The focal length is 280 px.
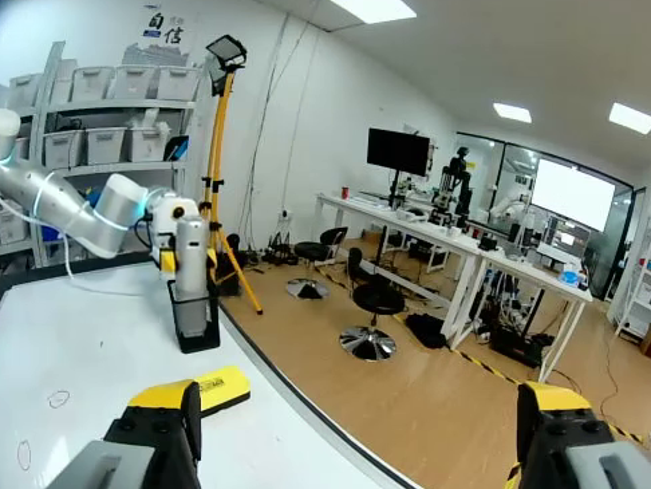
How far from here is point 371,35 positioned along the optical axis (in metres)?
2.606

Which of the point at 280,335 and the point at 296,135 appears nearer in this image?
the point at 280,335

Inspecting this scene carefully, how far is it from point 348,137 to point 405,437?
324.1 cm

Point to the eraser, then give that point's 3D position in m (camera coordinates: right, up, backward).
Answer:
(223,389), at (-0.138, -0.182, -0.313)

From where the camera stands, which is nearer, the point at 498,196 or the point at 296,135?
the point at 296,135

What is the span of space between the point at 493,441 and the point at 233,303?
191.5 cm

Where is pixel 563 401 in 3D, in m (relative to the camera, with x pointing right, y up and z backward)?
(0.075, -0.049, -0.055)

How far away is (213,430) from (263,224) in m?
2.780

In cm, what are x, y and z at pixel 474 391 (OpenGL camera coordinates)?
(87.4, -87.7, -134.3)

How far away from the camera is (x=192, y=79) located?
1.513 m

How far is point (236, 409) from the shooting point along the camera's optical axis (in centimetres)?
31.2

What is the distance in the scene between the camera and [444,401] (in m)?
1.274

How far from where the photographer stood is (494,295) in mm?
2430

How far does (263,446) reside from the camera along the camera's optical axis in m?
0.264

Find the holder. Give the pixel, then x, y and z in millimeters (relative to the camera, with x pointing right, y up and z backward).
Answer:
[194, 319], at (-203, -110, -389)

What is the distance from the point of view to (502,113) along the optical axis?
360.3 cm

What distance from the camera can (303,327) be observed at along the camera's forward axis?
1.850 metres

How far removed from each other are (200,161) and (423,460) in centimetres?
262.4

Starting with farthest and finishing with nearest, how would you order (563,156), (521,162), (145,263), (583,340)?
(521,162) > (563,156) > (583,340) > (145,263)
